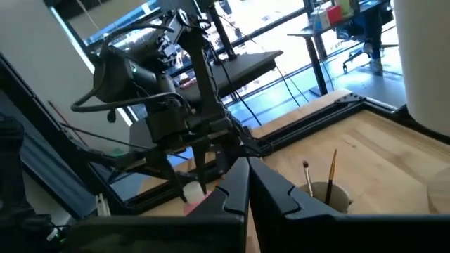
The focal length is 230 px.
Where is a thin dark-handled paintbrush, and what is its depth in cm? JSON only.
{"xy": [328, 196], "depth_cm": 30.3}
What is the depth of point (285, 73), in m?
3.606
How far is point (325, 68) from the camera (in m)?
3.258
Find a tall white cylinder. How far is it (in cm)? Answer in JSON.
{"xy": [422, 17], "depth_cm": 18.2}
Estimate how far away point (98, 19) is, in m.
2.958
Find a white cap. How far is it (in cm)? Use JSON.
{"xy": [193, 192], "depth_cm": 33.2}
